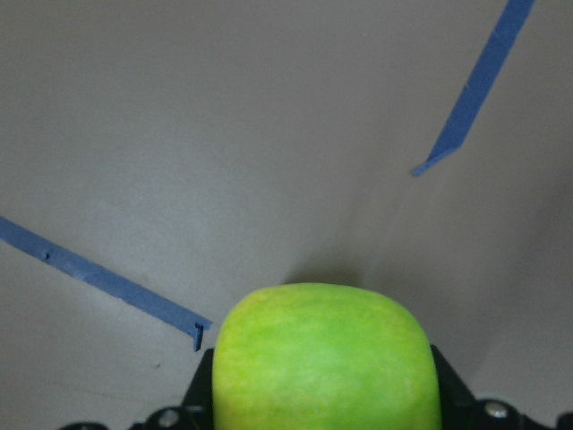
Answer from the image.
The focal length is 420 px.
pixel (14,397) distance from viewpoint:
0.194 metres
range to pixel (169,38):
0.178 metres
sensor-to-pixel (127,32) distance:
0.180 metres
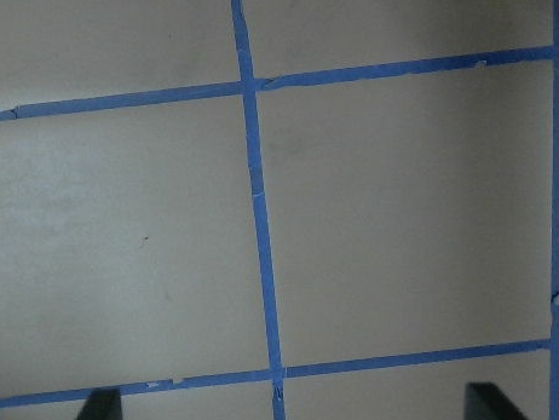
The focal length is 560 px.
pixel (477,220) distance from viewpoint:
0.459 metres
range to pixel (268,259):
0.455 metres
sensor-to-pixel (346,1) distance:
0.411 metres
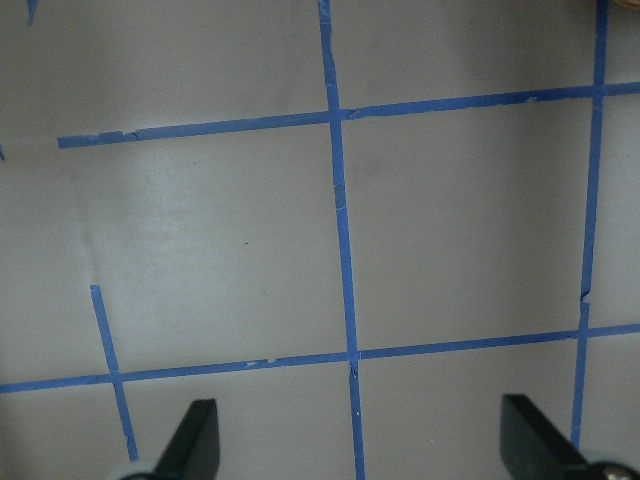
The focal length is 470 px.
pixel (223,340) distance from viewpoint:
0.471 metres
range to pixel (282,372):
0.481 metres
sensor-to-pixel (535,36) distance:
0.399 metres
